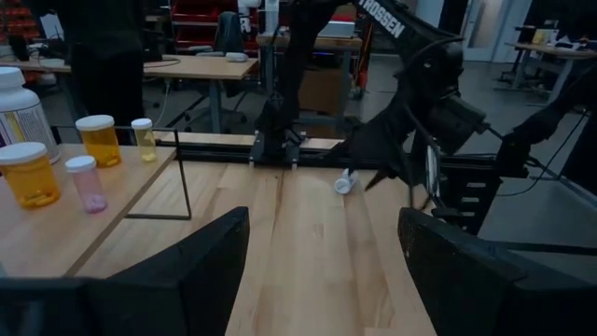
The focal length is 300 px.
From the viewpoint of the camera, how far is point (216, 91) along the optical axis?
2.576 metres

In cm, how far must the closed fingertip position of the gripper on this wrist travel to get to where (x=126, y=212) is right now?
33.7

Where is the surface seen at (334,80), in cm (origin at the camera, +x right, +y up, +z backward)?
(28.9, 76.2, -255.5)

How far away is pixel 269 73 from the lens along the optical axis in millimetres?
2331

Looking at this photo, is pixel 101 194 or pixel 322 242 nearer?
pixel 101 194

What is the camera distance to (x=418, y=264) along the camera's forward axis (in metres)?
0.093

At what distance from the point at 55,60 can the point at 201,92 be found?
1.492 meters

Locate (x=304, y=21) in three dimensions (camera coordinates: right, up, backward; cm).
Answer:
(0.8, 27.8, -55.8)

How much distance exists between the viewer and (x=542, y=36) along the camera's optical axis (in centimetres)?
422.3

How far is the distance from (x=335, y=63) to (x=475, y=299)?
2755 mm

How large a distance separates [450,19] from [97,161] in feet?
2.294

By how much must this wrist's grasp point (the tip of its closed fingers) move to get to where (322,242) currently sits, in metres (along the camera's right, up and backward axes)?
(0.029, -0.108, -0.429)

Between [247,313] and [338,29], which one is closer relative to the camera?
[247,313]

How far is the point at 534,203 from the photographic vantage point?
2.377 m

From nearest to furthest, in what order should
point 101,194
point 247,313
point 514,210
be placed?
point 101,194 < point 247,313 < point 514,210

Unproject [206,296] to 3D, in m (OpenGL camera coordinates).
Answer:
(-0.022, -0.029, -0.070)

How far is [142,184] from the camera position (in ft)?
1.327

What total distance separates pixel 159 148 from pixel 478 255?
20.19 inches

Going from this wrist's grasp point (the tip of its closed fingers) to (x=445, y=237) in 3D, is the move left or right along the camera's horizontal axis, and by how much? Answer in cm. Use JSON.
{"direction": "right", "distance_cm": 2.8}

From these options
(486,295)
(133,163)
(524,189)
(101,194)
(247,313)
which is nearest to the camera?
(486,295)

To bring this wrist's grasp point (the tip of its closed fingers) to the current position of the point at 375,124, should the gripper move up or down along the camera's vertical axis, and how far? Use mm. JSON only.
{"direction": "up", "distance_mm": 97}

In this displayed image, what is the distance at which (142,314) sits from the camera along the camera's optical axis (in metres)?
0.046

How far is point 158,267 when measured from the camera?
6.3 cm

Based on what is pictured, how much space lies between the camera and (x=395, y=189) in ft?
2.338

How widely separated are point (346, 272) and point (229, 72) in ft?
6.772

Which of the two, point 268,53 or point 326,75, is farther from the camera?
point 326,75

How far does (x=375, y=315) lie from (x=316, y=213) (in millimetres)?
243
